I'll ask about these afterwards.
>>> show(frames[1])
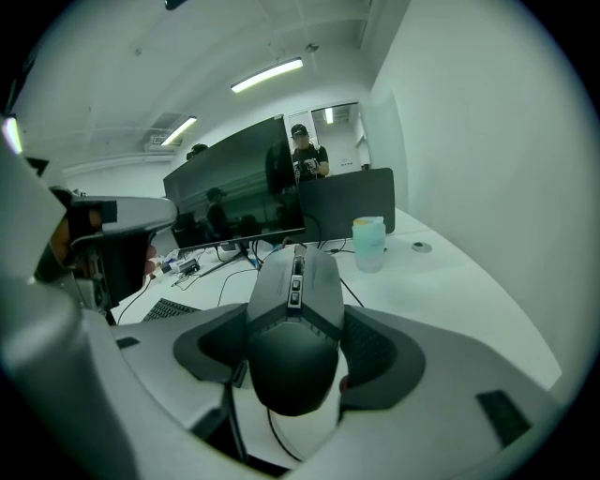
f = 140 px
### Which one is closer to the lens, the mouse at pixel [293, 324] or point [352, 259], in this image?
the mouse at pixel [293, 324]

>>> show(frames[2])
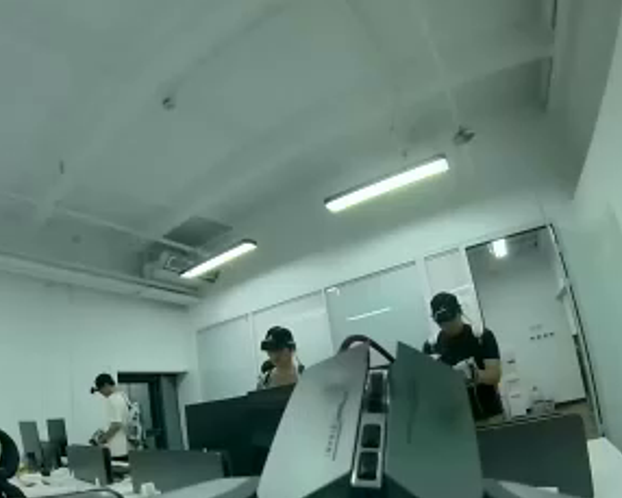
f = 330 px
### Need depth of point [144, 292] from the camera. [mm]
about 4420 millimetres

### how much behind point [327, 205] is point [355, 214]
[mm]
about 734 millimetres

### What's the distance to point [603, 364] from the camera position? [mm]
about 2088 millimetres

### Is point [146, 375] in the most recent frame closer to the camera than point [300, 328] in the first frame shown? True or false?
false

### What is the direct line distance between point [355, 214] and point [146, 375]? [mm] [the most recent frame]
about 3639 millimetres

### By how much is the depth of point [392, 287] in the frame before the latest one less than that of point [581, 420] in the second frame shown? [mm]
234 millimetres

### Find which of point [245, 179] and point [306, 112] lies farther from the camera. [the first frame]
point [306, 112]

